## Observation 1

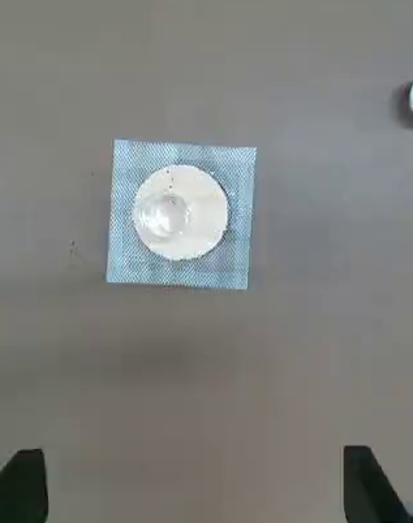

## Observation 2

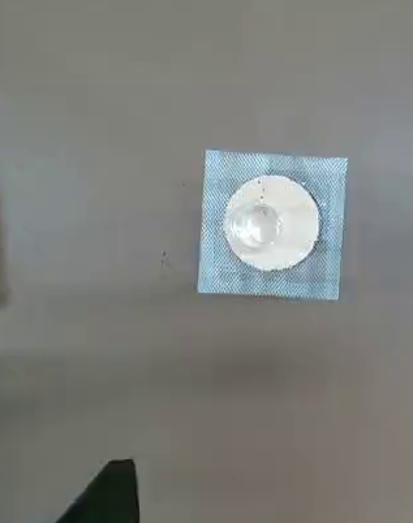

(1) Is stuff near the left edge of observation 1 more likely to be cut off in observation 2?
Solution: no
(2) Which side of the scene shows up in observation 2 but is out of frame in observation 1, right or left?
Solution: left
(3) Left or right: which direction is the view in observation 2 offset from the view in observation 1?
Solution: left
